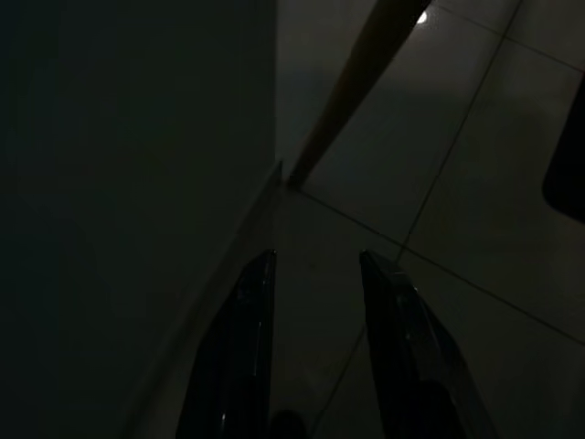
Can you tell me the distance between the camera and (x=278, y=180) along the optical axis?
752 millimetres

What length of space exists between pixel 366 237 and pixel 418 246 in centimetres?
10.5

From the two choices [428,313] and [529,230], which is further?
[529,230]

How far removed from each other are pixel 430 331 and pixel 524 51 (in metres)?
1.031

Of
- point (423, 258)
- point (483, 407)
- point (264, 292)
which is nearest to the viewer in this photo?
point (483, 407)

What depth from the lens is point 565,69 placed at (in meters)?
0.845

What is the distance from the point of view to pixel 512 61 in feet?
2.772

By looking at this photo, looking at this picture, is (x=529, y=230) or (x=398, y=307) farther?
(x=529, y=230)

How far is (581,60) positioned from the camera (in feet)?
2.797

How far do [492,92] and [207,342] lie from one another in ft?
3.090

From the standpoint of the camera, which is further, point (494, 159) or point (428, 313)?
point (494, 159)

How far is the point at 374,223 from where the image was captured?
0.743m

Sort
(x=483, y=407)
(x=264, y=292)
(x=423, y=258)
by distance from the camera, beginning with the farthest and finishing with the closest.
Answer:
(x=423, y=258)
(x=264, y=292)
(x=483, y=407)

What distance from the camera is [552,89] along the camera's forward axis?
32.74 inches

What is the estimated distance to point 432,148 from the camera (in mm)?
788

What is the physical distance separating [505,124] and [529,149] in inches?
2.99

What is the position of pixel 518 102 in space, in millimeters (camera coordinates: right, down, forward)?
(517, -272, 820)

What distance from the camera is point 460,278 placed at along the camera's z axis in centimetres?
72.6

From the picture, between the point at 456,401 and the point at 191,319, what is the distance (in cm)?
66.9

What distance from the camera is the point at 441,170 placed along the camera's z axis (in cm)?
77.7

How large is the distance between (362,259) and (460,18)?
0.987 metres

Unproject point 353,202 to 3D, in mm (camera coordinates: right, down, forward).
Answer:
(126, -39, 753)

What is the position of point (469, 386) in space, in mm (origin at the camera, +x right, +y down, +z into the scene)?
(32, 30, 66)
